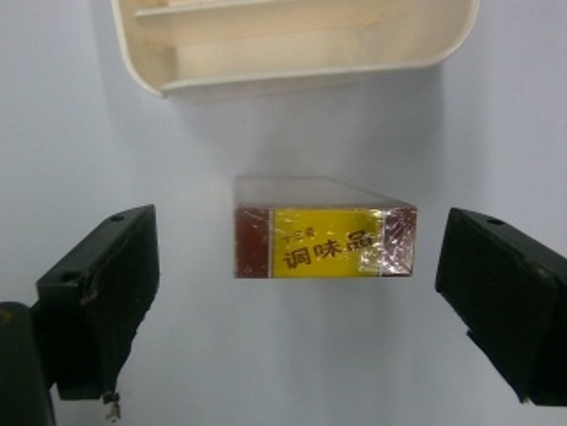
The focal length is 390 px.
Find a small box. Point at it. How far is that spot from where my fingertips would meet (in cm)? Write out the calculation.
Where the fingertips would meet: pixel (290, 235), depth ≈ 11.2 cm
Small box: pixel (319, 229), depth ≈ 12.2 cm
Ahead = object depth - fingertip depth = 12.2 - 11.2 = 1.0 cm
Right of the fingertips ≈ 1.0 cm
Down from the fingertips ≈ -0.1 cm
Total distance = √(ahead² + right² + down²) = √(1.0² + 1.0² + (-0.1)²) = 1.4 cm
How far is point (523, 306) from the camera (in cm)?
7.3
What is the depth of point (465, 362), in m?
0.270
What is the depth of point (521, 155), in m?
0.250
